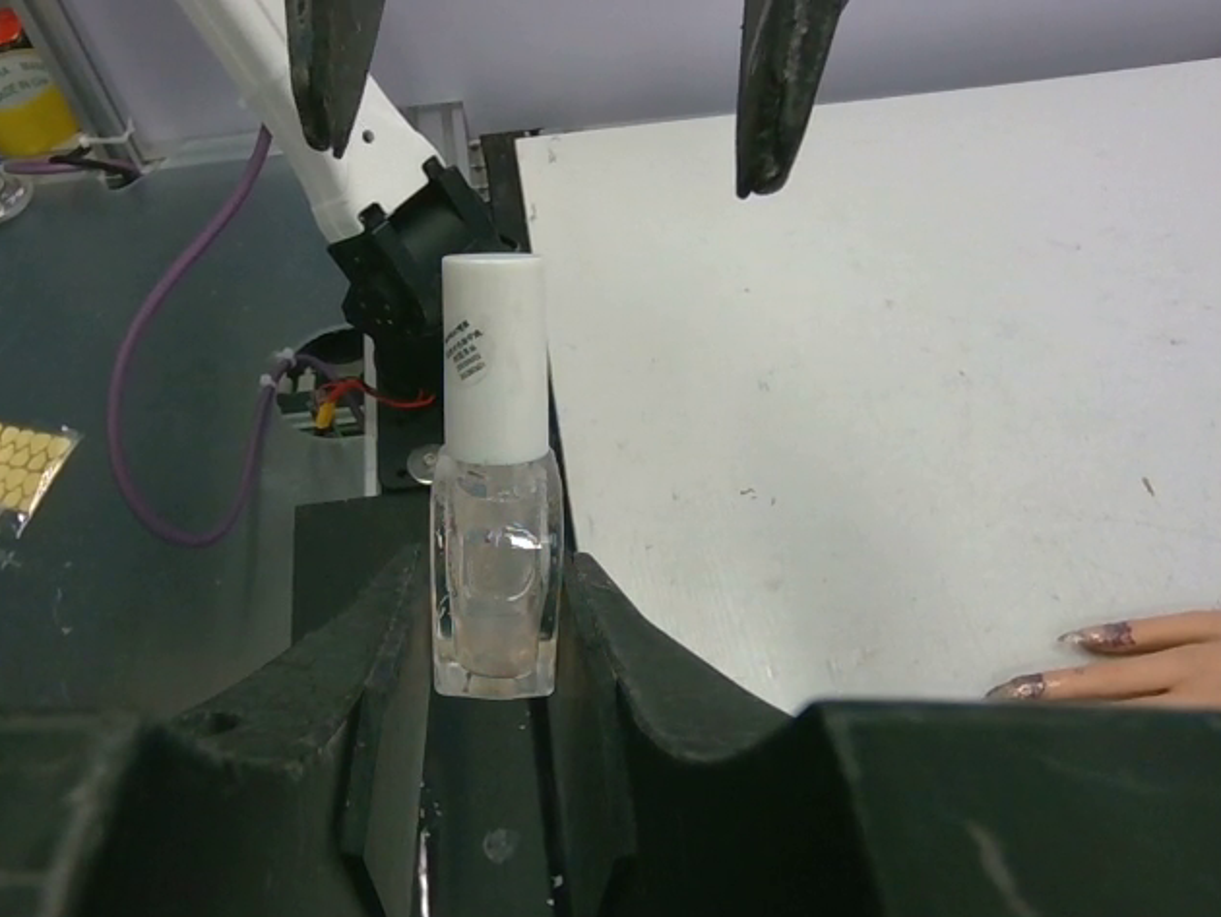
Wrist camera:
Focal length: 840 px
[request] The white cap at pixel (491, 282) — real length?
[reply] 3cm
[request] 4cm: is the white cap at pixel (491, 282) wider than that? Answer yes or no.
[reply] no
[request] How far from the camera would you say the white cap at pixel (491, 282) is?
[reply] 12cm
